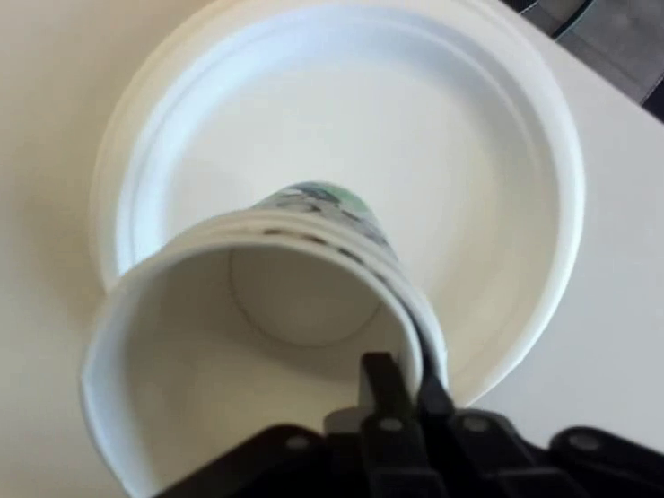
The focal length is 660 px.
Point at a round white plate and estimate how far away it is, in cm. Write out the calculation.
Pixel: (389, 97)
Opposite edges: (127, 89), (579, 238)
Apparent span = sqrt((579 - 127)^2 + (238 - 89)^2) = 476 px
Actual span: about 21.7 cm
Depth = focal length * actual span / apparent span = 660 * 21.7 / 476 = 30.1 cm
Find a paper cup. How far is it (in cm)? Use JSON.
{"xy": [242, 319], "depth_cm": 24.3}
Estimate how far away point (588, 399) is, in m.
0.360
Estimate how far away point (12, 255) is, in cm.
31.6
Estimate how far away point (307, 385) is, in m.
0.230
